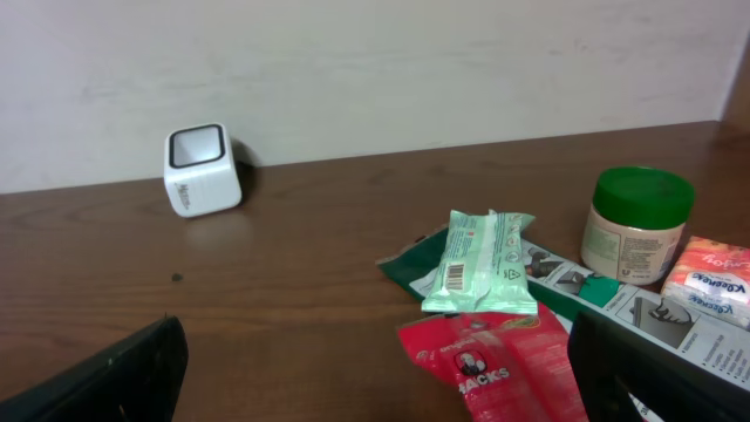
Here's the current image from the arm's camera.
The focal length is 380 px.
> Relative to the gripper's current aim, how far over and up or down is the red snack packet at pixel 496,353, in cm?
right: 7.3 cm, down: 10.0 cm
> Gripper needs to go left or right to reach the package at pixel 707,286?
right
> Determine if the end effector, advanced 40 cm along its pointing direction, would still be short of the package at pixel 707,286.
no
> How far is the red snack packet at pixel 496,353 in front of your fingers, counting only the direction they point, in cm?
roughly 9.8 cm
